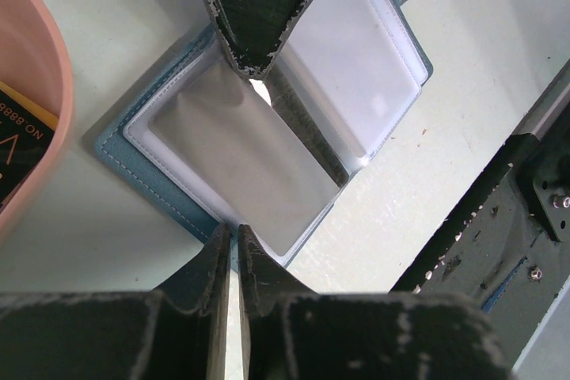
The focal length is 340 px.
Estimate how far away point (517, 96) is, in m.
0.230
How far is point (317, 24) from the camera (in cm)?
15.2
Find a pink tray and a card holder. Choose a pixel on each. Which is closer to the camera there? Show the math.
Pink tray: at (1, 33), depth: about 11.0 cm
Card holder: at (241, 150), depth: about 14.6 cm
Comparison: 11.0 < 14.6
Answer: pink tray
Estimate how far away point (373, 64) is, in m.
0.167
